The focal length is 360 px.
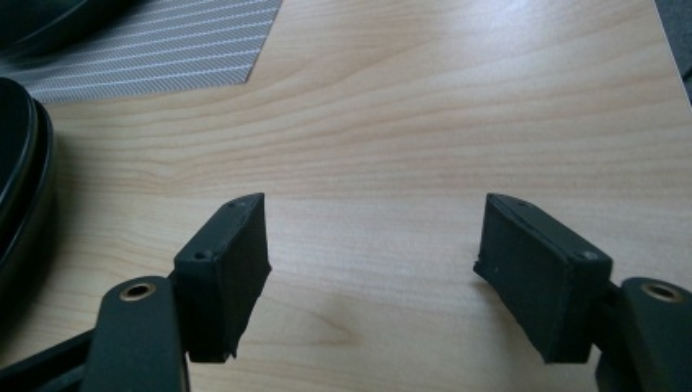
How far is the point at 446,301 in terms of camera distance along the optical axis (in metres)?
0.109

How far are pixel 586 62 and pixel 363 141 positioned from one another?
3.57 inches

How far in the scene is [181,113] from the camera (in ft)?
0.647

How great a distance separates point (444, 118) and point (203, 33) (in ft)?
0.589

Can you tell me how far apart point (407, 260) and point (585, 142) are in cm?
7.3

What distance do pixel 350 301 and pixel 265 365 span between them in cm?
3.4

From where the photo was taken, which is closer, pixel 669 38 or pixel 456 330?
pixel 456 330

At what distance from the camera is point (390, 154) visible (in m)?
0.142

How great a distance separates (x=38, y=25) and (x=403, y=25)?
0.882 ft

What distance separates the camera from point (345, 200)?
137mm

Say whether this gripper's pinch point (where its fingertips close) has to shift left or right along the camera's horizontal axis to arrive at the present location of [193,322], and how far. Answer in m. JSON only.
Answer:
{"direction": "left", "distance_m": 0.039}

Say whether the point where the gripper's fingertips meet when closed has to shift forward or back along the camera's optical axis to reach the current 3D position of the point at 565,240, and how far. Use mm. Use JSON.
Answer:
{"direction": "back", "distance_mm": 46}

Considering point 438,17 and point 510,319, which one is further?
point 438,17

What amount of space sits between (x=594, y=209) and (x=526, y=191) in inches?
0.78

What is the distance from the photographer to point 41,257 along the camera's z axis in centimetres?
17.3

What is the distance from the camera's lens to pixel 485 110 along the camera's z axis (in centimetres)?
13.8

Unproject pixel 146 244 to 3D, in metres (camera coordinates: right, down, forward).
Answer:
(-0.089, 0.022, 0.157)

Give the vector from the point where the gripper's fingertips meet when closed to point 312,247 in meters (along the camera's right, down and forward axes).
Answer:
(-0.021, 0.013, 0.019)

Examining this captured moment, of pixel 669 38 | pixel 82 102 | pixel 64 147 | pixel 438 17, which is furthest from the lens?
pixel 82 102

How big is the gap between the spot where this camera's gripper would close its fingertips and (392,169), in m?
0.032

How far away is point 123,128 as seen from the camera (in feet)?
0.681

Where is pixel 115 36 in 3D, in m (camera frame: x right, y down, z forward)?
(-0.179, -0.123, 0.273)

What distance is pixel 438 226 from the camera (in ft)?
0.398

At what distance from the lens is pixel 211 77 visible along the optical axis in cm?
20.5

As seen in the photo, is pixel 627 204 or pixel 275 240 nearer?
pixel 627 204

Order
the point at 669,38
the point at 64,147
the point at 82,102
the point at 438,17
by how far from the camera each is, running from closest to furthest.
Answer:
the point at 669,38 < the point at 438,17 < the point at 64,147 < the point at 82,102

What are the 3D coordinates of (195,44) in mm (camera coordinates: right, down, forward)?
(-98, -98, 229)
